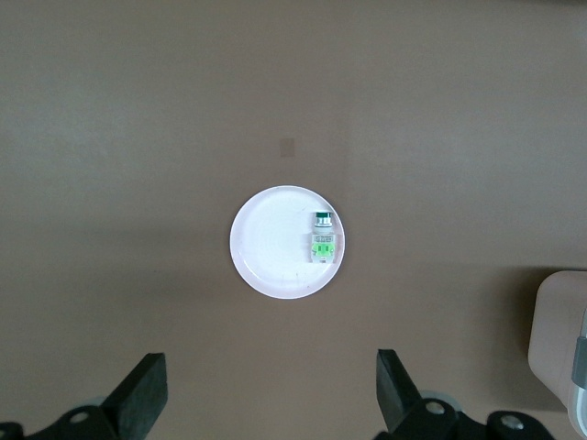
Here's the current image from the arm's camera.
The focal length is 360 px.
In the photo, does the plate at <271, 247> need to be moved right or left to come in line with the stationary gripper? right
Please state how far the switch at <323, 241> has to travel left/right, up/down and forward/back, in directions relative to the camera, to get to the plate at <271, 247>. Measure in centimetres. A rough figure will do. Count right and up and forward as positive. [-8, -1, 3]
